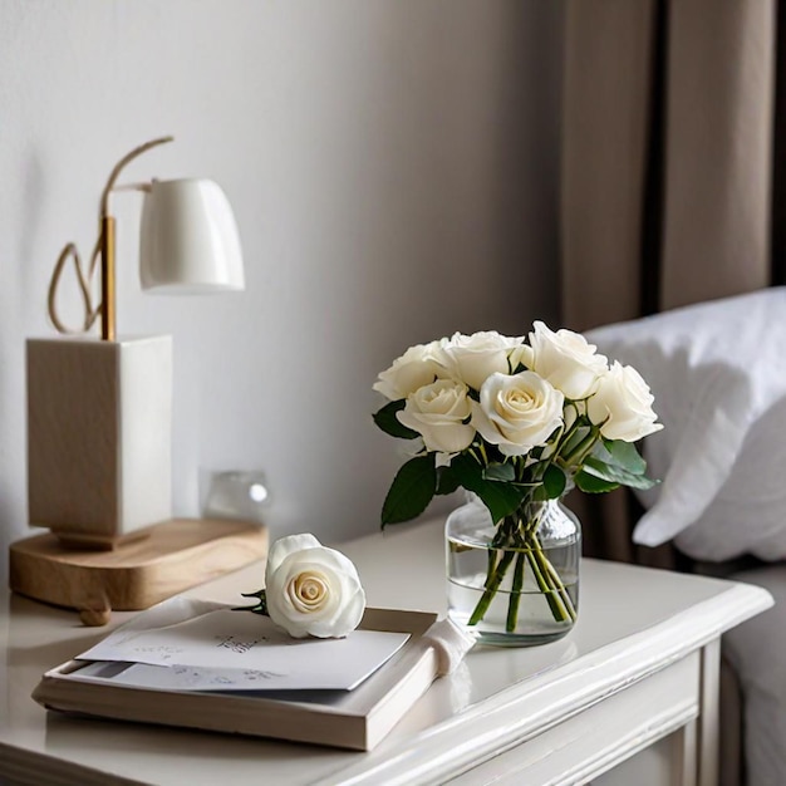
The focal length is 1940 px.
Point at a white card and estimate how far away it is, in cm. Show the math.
Pixel: (237, 652)
Edges: (84, 652), (388, 657)
Size in pixels = sqrt((388 - 84)^2 + (657 - 652)^2) = 304 px
Actual size: about 20.7 cm
Distance = focal length * actual size / size in pixels = 1940 * 20.7 / 304 = 132.1 cm
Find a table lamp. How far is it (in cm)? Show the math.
Pixel: (123, 419)
Edges: (97, 619), (165, 137)
Size in pixels = sqrt((165 - 97)^2 + (619 - 137)^2) = 487 px
Actual size: about 39.8 cm
Distance = focal length * actual size / size in pixels = 1940 * 39.8 / 487 = 158.5 cm
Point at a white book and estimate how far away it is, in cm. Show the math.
Pixel: (240, 692)
Edges: (33, 692), (432, 681)
Size in pixels = sqrt((432 - 33)^2 + (692 - 681)^2) = 399 px
Actual size: about 26.3 cm
Distance = focal length * actual size / size in pixels = 1940 * 26.3 / 399 = 127.9 cm
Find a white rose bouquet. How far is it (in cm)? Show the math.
Pixel: (512, 435)
Edges: (377, 425), (661, 427)
Size in pixels = sqrt((661 - 377)^2 + (427 - 425)^2) = 284 px
Actual size: about 20.4 cm
Distance = focal length * actual size / size in pixels = 1940 * 20.4 / 284 = 139.4 cm
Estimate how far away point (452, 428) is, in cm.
137.7
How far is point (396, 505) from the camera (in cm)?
141.5
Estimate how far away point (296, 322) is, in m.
1.925
